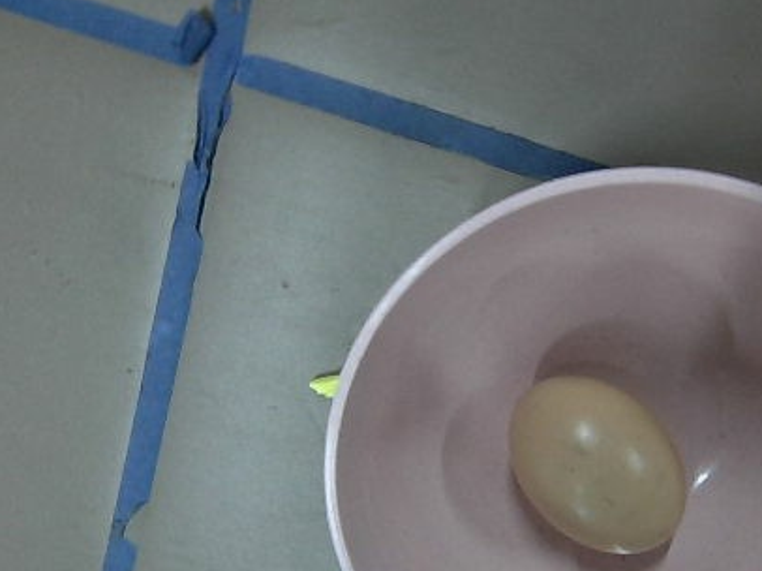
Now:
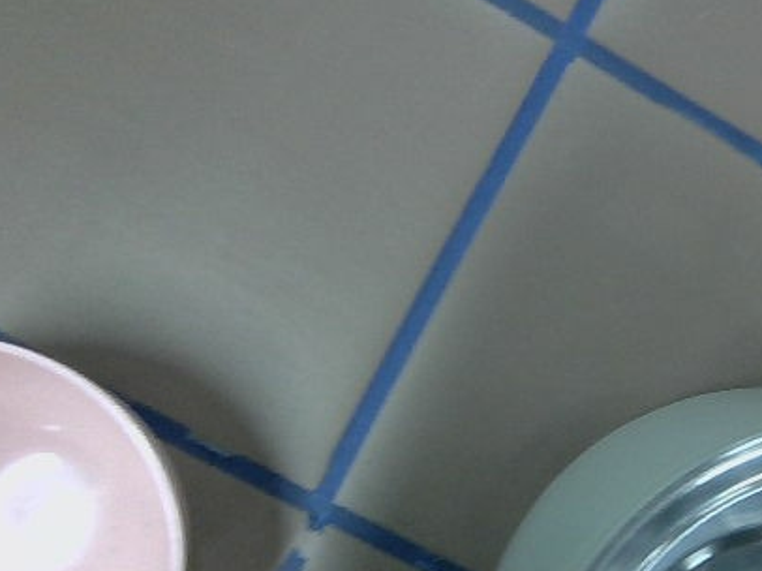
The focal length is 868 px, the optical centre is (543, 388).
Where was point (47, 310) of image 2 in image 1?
[617, 114]
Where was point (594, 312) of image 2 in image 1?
out of view
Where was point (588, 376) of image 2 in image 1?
out of view
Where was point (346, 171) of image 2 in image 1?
out of view
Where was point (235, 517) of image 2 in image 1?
out of view
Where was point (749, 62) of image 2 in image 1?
out of view
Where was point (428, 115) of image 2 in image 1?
out of view
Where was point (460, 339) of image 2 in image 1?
out of view
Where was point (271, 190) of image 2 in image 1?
out of view
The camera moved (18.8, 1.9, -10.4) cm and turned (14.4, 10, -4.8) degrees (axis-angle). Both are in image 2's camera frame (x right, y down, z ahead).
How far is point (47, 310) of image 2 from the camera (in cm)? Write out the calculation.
Same point in image 1: (617, 114)
Lens distortion: small
Corrected for the turn = (617, 114) rotated by (-14.4, -10, 4.8) degrees = (477, 342)
Shift in x = 477 − 47 = 430 px
Pixels from centre = 477 − 543 = -66 px
Depth = (focal length × move right − pixels from centre × move ahead) ÷ shift = (868 × 18.8 − (-66) × (-10.4)) ÷ 430 = (16318.4 − 686.4) ÷ 430 = 15632 ÷ 430 = 36.4 cm
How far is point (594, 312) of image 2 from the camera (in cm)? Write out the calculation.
Same point in image 1: out of view, so can't triangulate
Depth by eye ≈ 39.1 cm
